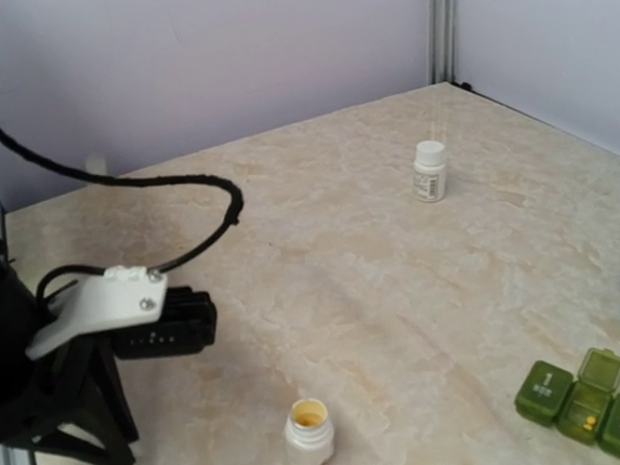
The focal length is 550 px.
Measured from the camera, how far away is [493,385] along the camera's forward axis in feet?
1.235

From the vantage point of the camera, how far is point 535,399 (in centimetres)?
33.4

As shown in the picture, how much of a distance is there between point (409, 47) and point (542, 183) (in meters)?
0.405

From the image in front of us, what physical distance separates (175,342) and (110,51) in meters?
0.523

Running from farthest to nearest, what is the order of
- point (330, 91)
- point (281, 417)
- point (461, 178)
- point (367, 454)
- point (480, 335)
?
point (330, 91) → point (461, 178) → point (480, 335) → point (281, 417) → point (367, 454)

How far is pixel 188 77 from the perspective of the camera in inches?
28.92

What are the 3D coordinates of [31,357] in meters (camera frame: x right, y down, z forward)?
(-0.142, 0.064, 0.260)

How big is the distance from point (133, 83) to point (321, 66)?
0.956ft

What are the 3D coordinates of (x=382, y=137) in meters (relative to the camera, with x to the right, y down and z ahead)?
(0.097, -0.126, 0.730)

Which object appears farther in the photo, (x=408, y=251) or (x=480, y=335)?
(x=408, y=251)

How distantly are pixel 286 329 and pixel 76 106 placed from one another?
17.28 inches

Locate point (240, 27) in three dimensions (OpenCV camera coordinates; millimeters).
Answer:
(-96, -285, 738)

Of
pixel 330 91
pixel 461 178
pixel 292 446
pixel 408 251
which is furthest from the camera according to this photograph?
pixel 330 91

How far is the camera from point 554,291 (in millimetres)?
451

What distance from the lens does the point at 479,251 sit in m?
0.507

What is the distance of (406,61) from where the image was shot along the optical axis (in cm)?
91.1

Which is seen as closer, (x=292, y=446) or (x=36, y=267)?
(x=292, y=446)

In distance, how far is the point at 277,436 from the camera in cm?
35.6

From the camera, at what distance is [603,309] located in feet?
1.402

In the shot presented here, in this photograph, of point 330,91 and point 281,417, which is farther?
point 330,91

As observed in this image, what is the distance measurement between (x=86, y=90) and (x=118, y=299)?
494 millimetres

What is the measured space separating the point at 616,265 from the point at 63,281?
20.79 inches

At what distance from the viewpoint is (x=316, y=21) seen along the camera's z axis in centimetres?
79.1
